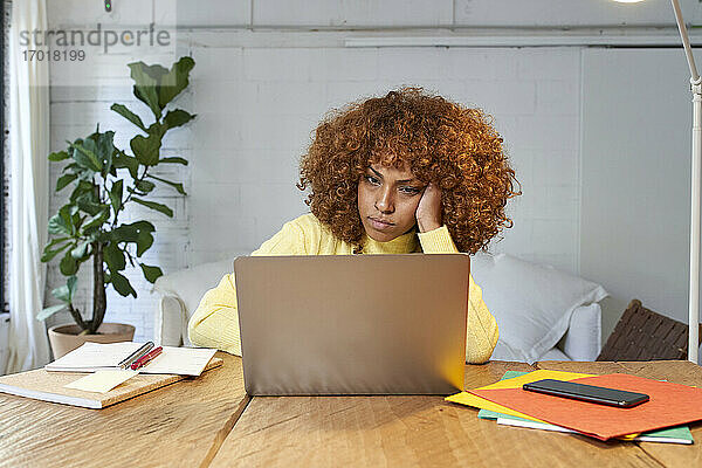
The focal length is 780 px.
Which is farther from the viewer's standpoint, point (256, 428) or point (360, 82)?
point (360, 82)

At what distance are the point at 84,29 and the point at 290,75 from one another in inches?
44.8

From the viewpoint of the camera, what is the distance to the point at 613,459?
1.01m

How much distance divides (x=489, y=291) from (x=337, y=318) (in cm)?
241

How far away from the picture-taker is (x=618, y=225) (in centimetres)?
405

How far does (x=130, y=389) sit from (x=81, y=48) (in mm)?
3268

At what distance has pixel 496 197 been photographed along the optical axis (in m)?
2.06

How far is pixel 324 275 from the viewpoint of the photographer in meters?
1.29

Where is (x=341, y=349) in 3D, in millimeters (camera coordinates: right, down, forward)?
(-17, 195, 1313)

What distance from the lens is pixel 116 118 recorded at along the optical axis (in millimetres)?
4188

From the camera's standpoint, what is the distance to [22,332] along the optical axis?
4.02 metres

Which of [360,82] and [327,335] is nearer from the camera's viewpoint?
[327,335]

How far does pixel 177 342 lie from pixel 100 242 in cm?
72

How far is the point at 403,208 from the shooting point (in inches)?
75.8

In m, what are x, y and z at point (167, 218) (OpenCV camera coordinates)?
(-0.98, -0.08, 4.16)

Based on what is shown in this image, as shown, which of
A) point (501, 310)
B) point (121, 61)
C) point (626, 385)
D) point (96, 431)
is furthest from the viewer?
point (121, 61)

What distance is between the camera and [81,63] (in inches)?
165

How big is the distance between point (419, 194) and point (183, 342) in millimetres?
1854

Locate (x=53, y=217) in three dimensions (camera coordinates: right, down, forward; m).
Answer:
(-1.50, -0.09, 3.90)

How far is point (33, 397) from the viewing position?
1.33 metres

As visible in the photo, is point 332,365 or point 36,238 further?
point 36,238

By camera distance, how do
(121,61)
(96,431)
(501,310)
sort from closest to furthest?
(96,431), (501,310), (121,61)

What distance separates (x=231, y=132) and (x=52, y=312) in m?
1.28
